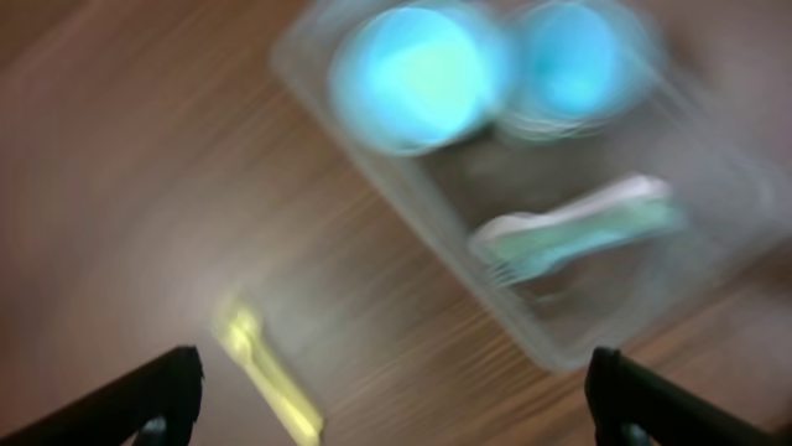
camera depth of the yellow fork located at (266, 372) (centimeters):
39
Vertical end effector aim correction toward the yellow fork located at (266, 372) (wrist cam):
down
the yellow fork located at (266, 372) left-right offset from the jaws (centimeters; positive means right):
-13
